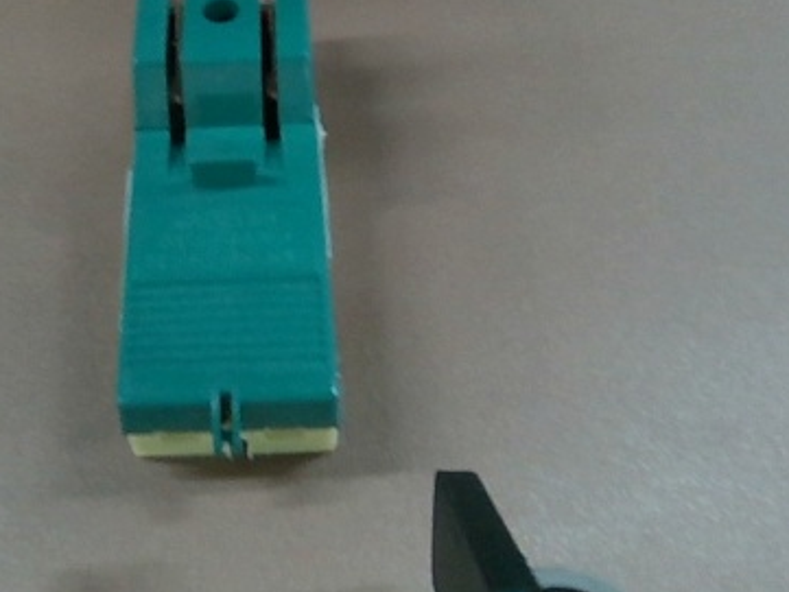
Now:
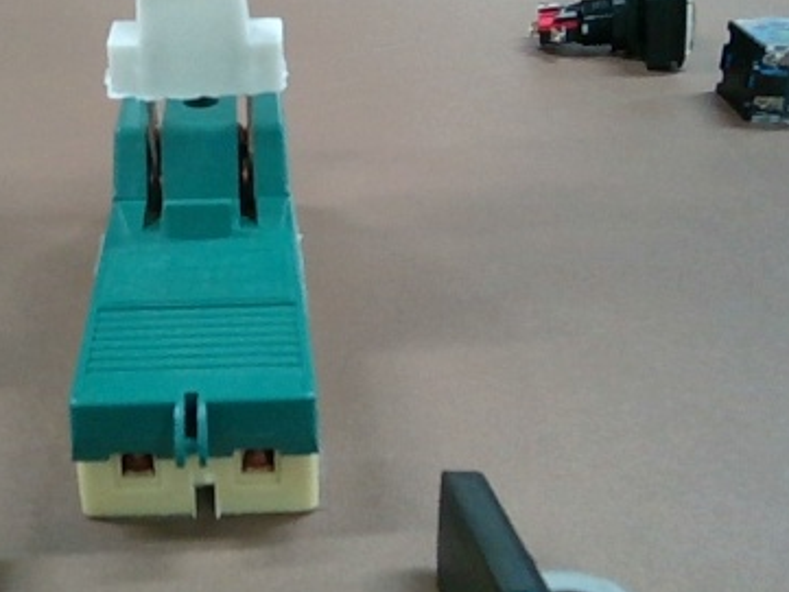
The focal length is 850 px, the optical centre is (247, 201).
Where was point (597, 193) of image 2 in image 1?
[637, 43]
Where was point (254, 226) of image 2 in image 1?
[279, 158]
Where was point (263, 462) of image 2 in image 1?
[289, 421]
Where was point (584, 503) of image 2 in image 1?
[572, 443]
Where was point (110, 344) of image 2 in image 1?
[146, 330]
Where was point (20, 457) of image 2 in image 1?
[71, 390]
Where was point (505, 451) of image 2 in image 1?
[508, 384]
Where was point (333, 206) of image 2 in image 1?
[358, 62]
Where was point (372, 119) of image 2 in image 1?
out of view
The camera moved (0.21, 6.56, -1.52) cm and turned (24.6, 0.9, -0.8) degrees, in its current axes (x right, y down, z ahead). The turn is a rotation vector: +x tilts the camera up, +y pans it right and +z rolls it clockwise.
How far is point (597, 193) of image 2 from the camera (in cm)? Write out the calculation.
In image 1: (637, 43)
Lens distortion: small
Without the rotation = (637, 43) rotated by (-24.6, -0.9, 0.8) degrees = (626, 419)
Shift in y = 419 − 193 = 226 px
Pixels from centre = 419 − 201 = 218 px
Depth = (focal length × move down − pixels from centre × move ahead) / shift = (850 × 6.56 − 218 × (-1.52)) / 226 = (5576 − (-331.36)) / 226 = 5907.36 / 226 = 26.1 cm
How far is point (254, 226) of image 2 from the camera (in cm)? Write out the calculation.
In image 1: (279, 158)
Lens distortion: small
Without the rotation = (279, 158) rotated by (-24.6, -0.9, 0.8) degrees = (265, 540)
Shift in y = 540 − 226 = 314 px
Pixels from centre = 540 − 201 = 339 px
Depth = (focal length × move down − pixels from centre × move ahead) / shift = (850 × 6.56 − 339 × (-1.52)) / 314 = (5576 − (-515.28)) / 314 = 6091.28 / 314 = 19.4 cm
